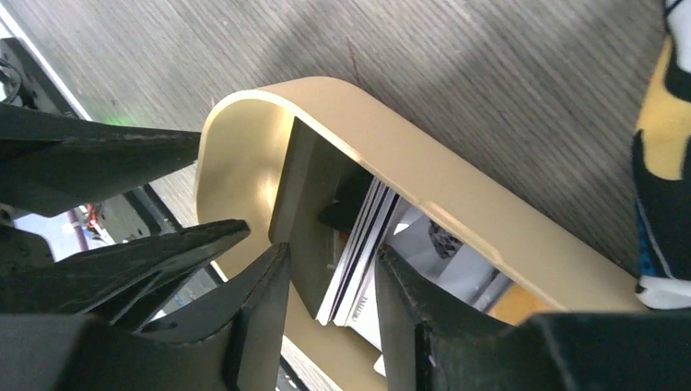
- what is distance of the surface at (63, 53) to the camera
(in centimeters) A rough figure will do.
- Approx. 28 cm.
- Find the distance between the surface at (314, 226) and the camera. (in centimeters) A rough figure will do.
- Approx. 17 cm.
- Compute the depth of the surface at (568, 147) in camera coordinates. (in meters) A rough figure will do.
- Approx. 0.12 m.
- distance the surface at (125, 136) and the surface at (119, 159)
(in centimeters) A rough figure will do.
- Approx. 1 cm.
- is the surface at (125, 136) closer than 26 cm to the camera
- Yep.
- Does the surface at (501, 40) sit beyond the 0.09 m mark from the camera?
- Yep.
